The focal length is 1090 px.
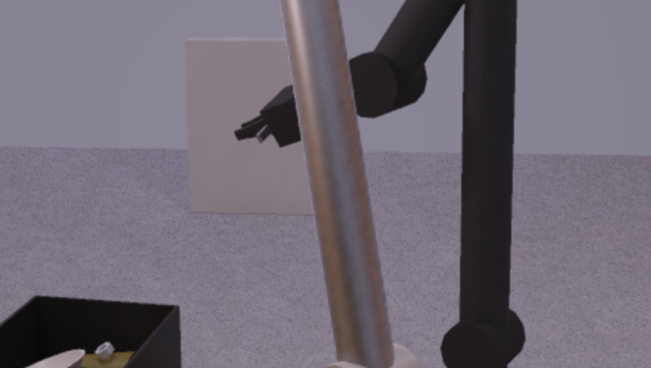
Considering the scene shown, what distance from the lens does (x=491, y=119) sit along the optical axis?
1237 millimetres

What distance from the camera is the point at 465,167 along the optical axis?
126.8 centimetres

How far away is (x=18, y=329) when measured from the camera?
138.7 centimetres

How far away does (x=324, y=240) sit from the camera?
3.401 ft

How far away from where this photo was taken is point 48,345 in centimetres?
145.3

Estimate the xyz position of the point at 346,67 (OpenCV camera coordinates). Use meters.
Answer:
(0.020, -0.110, 1.030)

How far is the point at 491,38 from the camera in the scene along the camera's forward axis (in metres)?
1.214

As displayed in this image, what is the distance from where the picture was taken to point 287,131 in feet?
4.460

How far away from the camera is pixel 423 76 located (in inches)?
51.42

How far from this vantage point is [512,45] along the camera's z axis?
1.226 m
